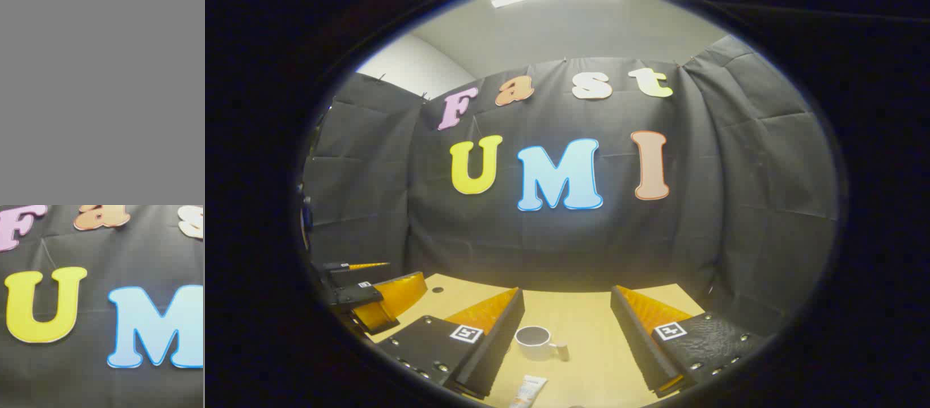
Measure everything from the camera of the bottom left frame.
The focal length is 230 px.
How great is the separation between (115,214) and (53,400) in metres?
0.814

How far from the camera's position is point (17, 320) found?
2.533 feet

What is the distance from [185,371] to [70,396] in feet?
1.285

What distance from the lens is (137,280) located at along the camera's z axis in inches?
29.74

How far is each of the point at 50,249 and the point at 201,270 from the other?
55.9cm

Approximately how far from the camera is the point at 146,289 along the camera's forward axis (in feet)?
2.428

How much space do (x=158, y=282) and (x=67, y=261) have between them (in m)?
0.335

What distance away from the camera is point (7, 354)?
0.752 meters

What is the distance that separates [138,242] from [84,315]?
1.195 feet

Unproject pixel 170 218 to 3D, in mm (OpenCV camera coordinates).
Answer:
(253, -420, 827)

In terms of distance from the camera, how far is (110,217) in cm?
83.9

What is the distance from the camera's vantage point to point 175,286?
0.735 meters

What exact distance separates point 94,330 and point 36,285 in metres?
0.296

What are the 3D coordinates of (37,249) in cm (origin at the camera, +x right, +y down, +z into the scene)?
(-25.4, -27.6, 87.1)

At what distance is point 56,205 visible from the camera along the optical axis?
934 millimetres

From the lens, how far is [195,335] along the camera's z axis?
676 millimetres

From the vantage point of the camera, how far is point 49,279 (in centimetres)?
81.4

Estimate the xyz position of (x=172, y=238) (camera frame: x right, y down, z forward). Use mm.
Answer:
(250, -307, 798)
